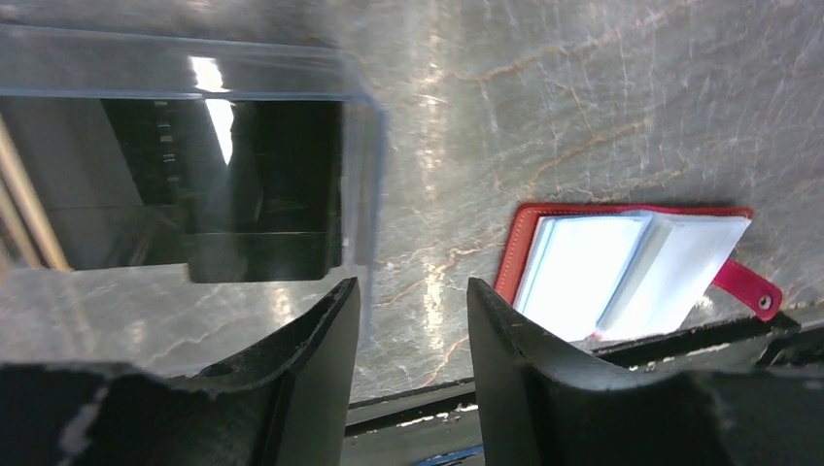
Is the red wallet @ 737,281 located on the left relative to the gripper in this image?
no
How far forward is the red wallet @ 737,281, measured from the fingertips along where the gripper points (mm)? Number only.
66
